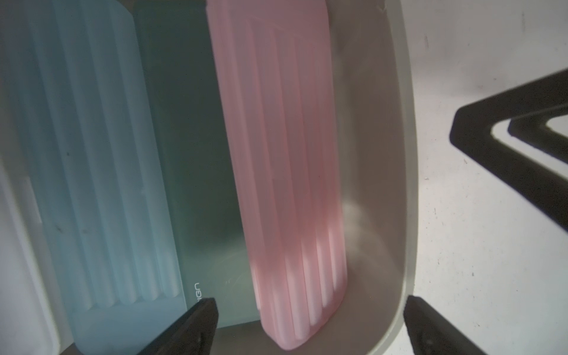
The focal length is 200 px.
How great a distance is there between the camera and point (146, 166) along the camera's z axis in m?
0.13

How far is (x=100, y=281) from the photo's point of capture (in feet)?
0.45

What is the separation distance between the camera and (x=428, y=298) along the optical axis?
20.7 cm

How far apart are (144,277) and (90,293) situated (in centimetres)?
3.4

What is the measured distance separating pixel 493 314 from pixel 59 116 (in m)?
0.42

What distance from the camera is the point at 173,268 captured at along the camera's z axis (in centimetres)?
14.3

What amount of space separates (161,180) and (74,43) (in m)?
0.09

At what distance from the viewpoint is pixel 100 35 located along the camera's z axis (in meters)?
0.12

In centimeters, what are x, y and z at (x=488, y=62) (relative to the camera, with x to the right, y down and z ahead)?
(18.8, -10.6, 18.8)

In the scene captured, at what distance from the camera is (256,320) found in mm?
159

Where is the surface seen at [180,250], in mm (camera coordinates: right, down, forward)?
(-79, 47, 142)

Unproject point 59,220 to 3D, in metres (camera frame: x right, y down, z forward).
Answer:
(-0.148, 0.023, 0.127)

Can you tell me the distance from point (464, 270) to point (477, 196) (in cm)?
7.4

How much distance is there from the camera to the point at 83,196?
128 millimetres

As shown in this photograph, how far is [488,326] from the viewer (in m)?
0.22

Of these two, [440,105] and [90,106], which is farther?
[440,105]

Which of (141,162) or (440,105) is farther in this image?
(440,105)

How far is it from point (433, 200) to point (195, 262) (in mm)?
219

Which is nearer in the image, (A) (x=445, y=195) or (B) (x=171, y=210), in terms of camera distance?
(B) (x=171, y=210)

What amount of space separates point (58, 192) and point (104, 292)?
6.9 cm

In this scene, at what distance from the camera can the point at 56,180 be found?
124 mm
